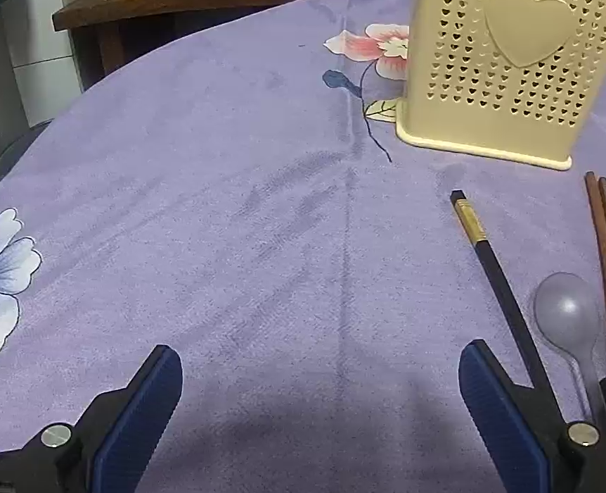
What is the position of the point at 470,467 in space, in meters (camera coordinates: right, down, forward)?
(0.061, 0.082, 0.136)

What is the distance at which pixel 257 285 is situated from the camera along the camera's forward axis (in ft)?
0.638

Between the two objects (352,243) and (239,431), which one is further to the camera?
(352,243)

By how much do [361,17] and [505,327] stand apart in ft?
1.364

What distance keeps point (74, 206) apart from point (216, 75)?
0.179m

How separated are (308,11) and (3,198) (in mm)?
389

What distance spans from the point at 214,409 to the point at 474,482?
101mm

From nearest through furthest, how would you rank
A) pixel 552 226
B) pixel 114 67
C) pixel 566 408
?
1. pixel 566 408
2. pixel 552 226
3. pixel 114 67

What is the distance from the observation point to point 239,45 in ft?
1.299

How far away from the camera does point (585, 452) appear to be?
0.063 m

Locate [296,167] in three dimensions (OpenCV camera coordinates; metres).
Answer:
(-0.004, -0.046, 0.253)

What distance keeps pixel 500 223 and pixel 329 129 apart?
0.422 feet

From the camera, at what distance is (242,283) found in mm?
195

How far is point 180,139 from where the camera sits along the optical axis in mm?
276

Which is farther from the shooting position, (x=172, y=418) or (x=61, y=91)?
(x=61, y=91)

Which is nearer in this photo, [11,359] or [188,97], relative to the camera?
[11,359]

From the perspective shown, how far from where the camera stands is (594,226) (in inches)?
8.83

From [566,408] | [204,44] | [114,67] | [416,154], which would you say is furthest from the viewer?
[114,67]

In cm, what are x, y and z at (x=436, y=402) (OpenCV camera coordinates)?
(5.2, 6.1, 15.5)

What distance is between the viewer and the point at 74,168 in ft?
0.839

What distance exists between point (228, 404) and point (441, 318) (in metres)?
0.098

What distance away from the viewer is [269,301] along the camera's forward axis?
0.188 m

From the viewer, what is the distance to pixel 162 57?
38.2cm
